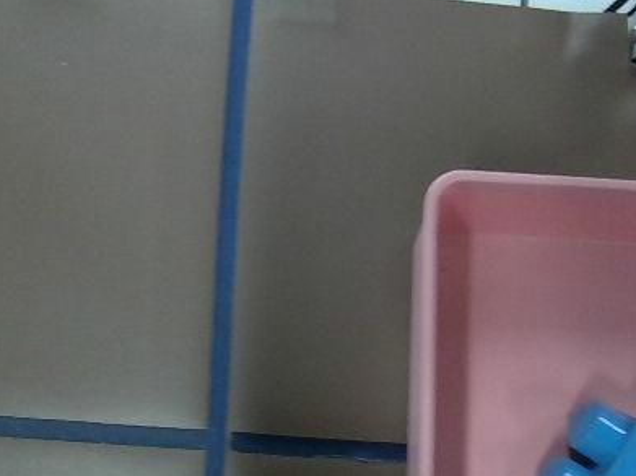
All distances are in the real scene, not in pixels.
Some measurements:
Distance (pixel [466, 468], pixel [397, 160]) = 16.8 cm.
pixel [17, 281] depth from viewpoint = 40.7 cm.
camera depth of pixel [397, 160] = 40.8 cm.
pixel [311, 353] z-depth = 40.2 cm.
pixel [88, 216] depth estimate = 40.9 cm.
